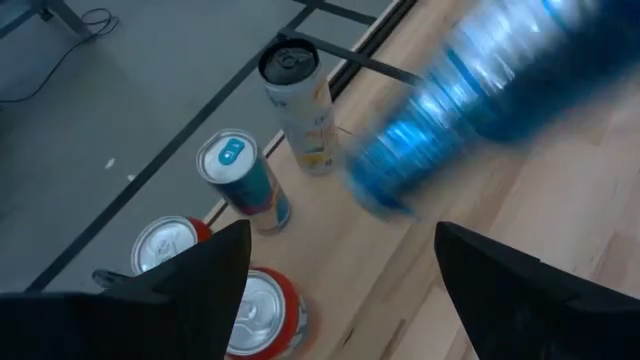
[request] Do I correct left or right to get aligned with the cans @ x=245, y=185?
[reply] left
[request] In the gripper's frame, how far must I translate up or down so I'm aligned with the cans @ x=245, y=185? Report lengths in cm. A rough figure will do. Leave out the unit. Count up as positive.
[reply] -4
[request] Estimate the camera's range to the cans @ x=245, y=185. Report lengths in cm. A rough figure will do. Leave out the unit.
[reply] 27
